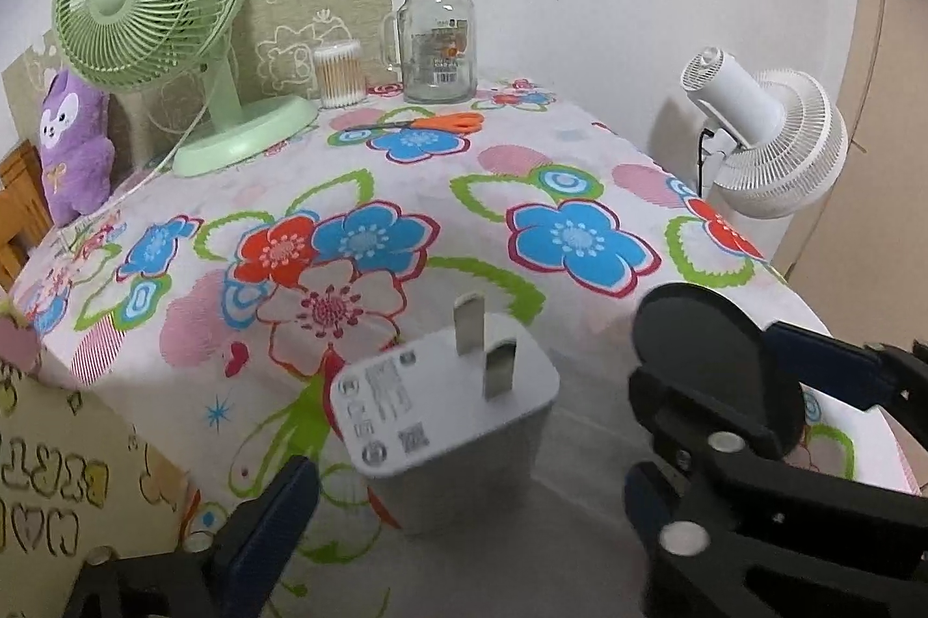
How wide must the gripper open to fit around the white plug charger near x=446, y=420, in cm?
Probably around 4.6 centimeters.
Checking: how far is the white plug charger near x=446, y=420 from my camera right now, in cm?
It's 7.8 centimeters away.
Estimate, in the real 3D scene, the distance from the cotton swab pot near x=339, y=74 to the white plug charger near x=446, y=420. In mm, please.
My estimate is 445 millimeters.
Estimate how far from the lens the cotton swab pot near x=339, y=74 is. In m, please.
Roughly 0.352 meters.
